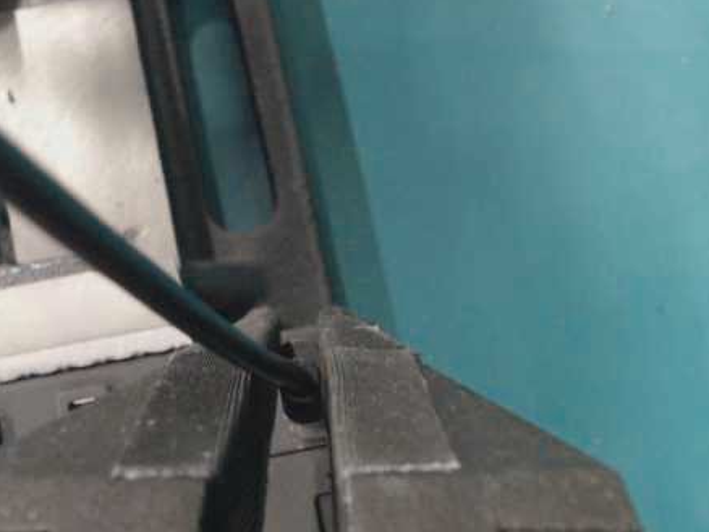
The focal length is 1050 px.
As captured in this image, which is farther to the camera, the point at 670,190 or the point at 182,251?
the point at 670,190

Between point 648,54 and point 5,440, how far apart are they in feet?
0.593

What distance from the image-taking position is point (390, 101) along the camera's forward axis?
0.262 meters

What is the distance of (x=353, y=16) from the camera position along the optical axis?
267 millimetres

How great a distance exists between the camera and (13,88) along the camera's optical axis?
226 millimetres

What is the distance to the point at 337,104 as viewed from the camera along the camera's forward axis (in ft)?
0.857

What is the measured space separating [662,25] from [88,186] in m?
0.149

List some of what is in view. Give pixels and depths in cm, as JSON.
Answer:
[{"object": "USB", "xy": [297, 482], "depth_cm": 19.0}]

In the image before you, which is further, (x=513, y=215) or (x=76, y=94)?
(x=513, y=215)

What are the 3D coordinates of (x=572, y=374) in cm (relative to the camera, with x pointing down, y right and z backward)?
(2.6, 5.1, -24.9)

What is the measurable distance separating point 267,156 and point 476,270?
2.23 inches

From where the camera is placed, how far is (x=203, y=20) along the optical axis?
10.40 inches

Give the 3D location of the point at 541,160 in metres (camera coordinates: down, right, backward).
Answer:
(-0.026, 0.046, -0.261)

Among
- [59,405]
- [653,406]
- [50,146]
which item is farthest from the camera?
[653,406]

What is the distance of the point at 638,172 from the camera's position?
261 millimetres

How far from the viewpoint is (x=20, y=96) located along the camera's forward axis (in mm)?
226

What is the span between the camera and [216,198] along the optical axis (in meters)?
0.253

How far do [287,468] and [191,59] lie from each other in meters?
0.117
